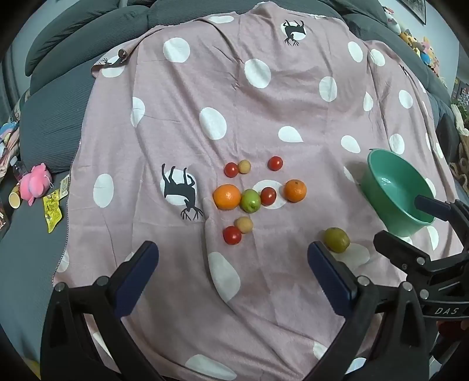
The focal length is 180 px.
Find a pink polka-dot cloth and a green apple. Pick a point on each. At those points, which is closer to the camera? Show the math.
Pink polka-dot cloth: pixel (263, 117), depth ≈ 39.9 cm
Green apple: pixel (251, 200), depth ≈ 28.8 cm
Comparison: 28.8 < 39.9
Closer to the camera: green apple
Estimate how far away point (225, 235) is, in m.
0.257
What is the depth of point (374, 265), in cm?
19.6
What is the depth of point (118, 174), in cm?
29.9
